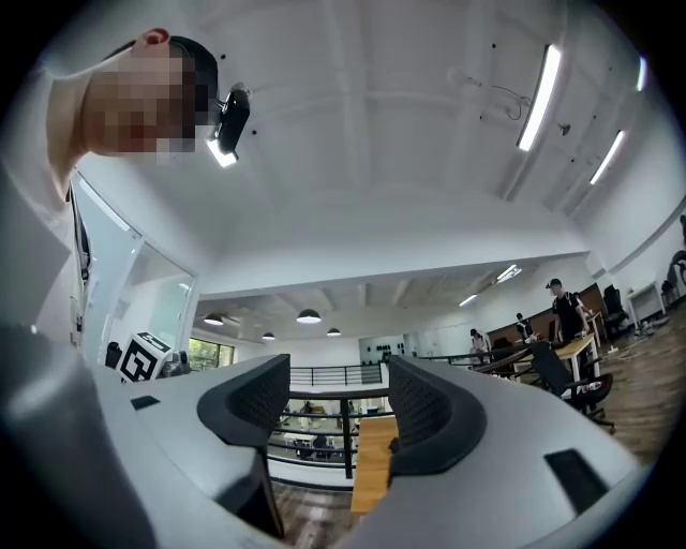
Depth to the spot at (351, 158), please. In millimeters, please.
Somewhere near 2120 mm.
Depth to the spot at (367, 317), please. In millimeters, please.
Somewhere near 7448 mm.
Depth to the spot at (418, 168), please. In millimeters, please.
Somewhere near 2232 mm.
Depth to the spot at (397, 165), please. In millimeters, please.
Somewhere near 2223 mm.
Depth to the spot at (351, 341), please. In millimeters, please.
Somewhere near 7223 mm.
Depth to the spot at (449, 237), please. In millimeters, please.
Somewhere near 2020 mm.
